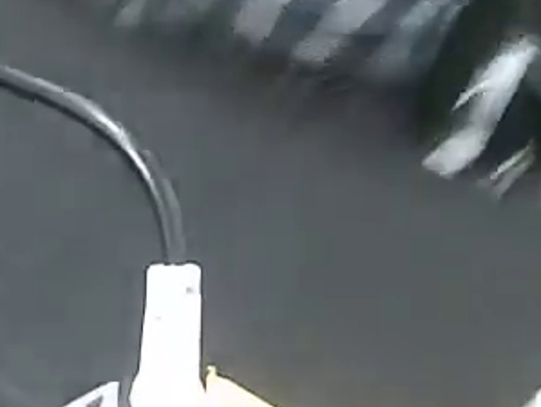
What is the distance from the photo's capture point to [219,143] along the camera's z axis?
42.5 centimetres

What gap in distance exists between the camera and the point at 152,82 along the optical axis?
0.444 meters

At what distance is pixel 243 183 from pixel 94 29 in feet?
0.436

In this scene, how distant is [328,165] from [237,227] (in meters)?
0.075

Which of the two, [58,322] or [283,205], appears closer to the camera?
[58,322]

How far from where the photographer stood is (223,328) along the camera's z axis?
0.343m

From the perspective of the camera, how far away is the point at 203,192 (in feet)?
1.299

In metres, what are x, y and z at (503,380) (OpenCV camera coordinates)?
(0.103, 0.079, 0.372)

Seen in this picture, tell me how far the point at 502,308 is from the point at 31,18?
0.953 feet

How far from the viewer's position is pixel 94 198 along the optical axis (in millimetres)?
372

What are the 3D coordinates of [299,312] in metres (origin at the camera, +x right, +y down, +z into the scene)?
(0.013, 0.048, 0.362)

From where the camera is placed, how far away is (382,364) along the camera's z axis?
356mm

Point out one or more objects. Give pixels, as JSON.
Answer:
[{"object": "white two-prong plug", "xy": [169, 375]}]

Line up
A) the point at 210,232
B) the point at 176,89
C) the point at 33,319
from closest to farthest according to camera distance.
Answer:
the point at 33,319, the point at 210,232, the point at 176,89

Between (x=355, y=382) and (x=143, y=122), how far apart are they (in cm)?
17.1

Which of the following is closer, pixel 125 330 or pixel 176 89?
pixel 125 330

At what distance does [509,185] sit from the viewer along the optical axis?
47.3cm

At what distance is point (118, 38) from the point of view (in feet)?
1.516
